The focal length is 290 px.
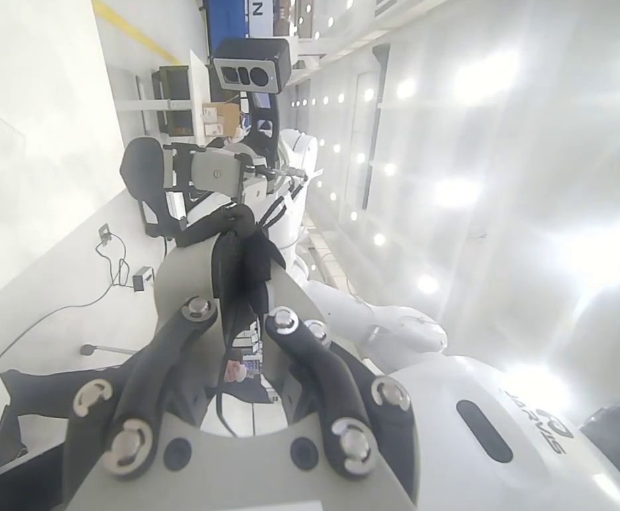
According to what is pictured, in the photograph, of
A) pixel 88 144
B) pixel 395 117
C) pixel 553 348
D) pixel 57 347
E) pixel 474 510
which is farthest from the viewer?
pixel 395 117

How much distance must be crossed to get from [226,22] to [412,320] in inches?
239.62

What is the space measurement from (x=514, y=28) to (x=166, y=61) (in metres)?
4.222

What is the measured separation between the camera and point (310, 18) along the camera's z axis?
5574 mm

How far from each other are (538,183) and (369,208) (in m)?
2.642

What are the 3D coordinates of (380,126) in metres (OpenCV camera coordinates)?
(1.221, -2.455, 5.873)

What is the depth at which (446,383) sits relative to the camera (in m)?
0.443

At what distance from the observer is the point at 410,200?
17.928ft

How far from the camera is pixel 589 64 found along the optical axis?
364.5cm

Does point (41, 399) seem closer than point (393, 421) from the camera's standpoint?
No

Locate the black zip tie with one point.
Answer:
(227, 351)

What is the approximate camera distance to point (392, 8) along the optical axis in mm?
4955

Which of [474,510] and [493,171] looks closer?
[474,510]

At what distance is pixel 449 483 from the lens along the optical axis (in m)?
0.346

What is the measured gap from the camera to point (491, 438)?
38.3 cm

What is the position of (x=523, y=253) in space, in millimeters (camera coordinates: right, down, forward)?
(2514, -48, 4282)

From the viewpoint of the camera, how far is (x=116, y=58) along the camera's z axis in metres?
1.796

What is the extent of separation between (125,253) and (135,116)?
1.137 metres
